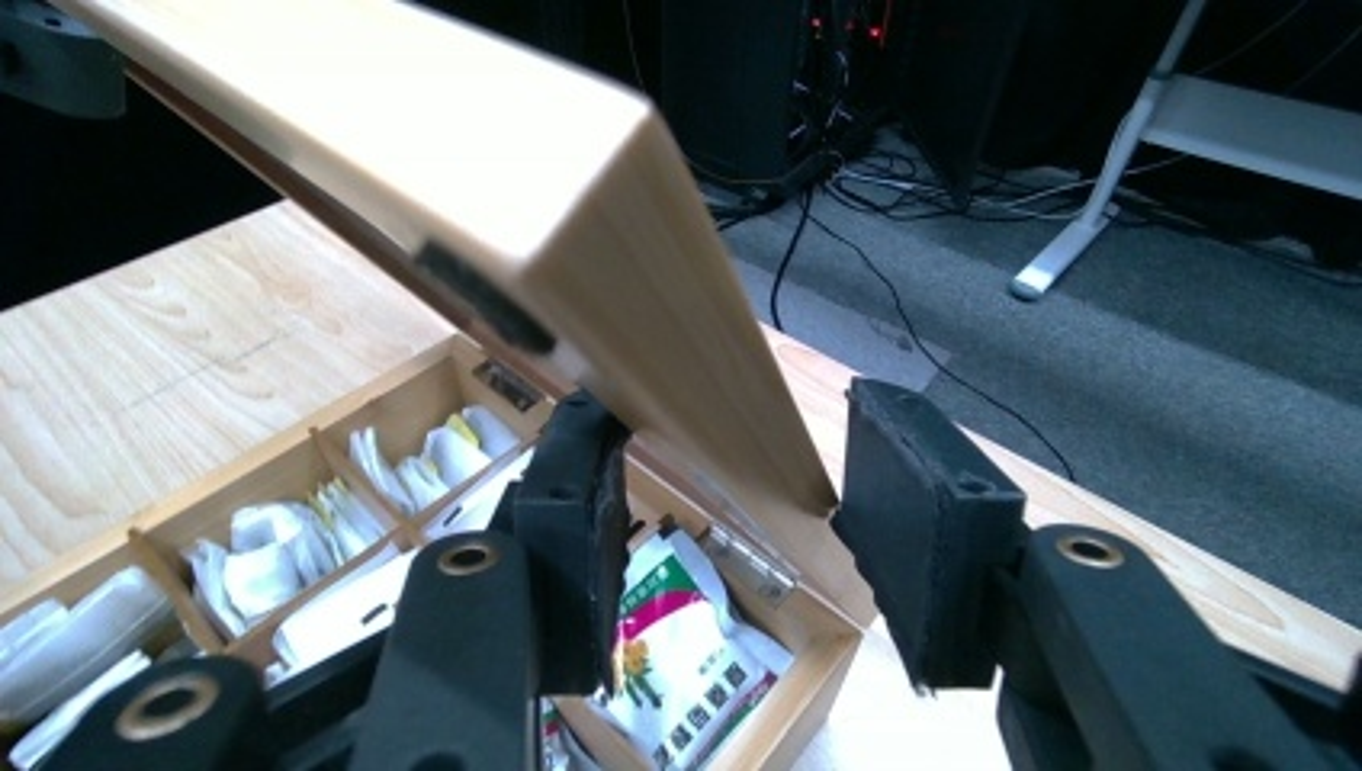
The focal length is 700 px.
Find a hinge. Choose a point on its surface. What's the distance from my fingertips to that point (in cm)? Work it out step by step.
Where the fingertips would meet: pixel (734, 426), depth ≈ 11.2 cm
Hinge: pixel (740, 560), depth ≈ 25.3 cm
Ahead = object depth − fingertip depth = 25.3 − 11.2 = 14.1 cm
Right of the fingertips ≈ 1.3 cm
Down from the fingertips ≈ 5.7 cm
Straight-line distance = √(ahead² + right² + down²) = √(14.1² + 1.3² + 5.7²) = 15.3 cm
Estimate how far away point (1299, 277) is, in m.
1.62
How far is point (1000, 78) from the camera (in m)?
1.39
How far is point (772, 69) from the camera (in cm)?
151.5
